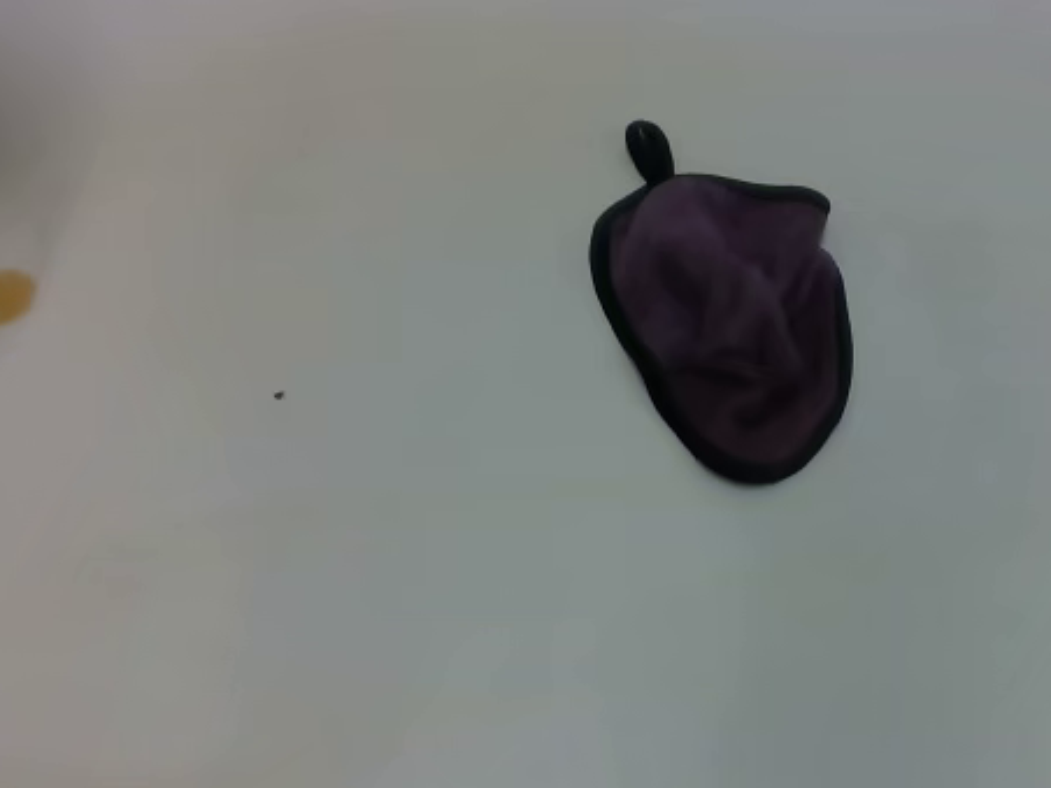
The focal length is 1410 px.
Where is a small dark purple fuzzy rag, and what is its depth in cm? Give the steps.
Location: (712, 270)
Endpoints: (592, 261), (850, 367)
Size in pixels = √((850 - 592)² + (367 - 261)²) = 279 px
Real size ≈ 12.5 cm
Depth = focal length × real size / size in pixels = 1410 × 12.5 / 279 = 63.2 cm
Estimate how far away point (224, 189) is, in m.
0.64
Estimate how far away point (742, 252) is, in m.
0.61
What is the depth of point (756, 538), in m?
0.56
